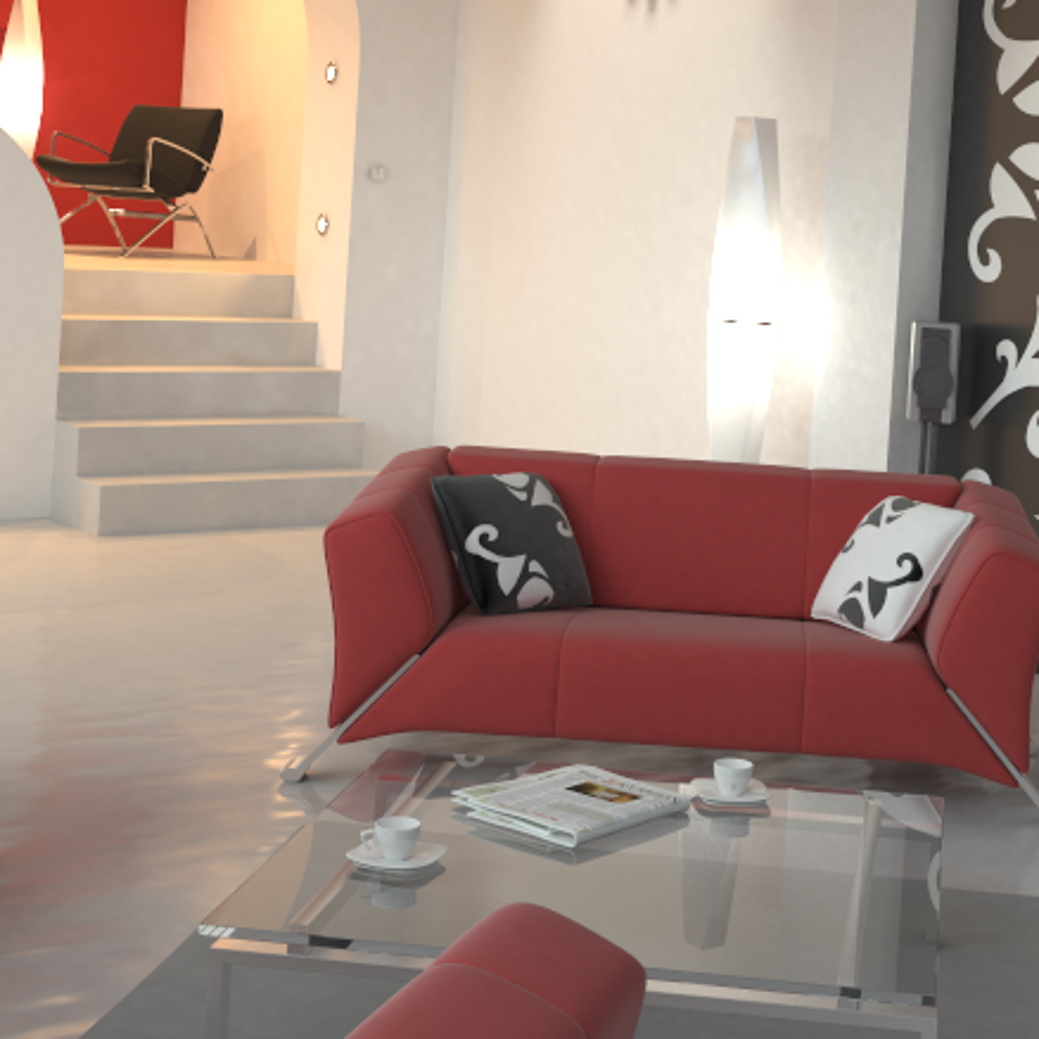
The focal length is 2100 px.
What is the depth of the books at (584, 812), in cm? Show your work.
Opposite edges: (452, 794), (687, 804)
Actual size ≈ 45.0 cm
Apparent size = √((687 − 452)² + (804 − 794)²) = 235 px
Distance = focal length × actual size / apparent size = 2100 × 45.0 / 235 = 402.1 cm
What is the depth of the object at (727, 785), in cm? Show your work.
Opposite edges: (685, 788), (767, 788)
Actual size ≈ 16.3 cm
Apparent size = 767 − 685 = 82 px
Distance = focal length × actual size / apparent size = 2100 × 16.3 / 82 = 417.4 cm
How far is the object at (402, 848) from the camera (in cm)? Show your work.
Opposite edges: (346, 852), (445, 852)
Actual size ≈ 17.1 cm
Apparent size = 445 − 346 = 99 px
Distance = focal length × actual size / apparent size = 2100 × 17.1 / 99 = 362.7 cm
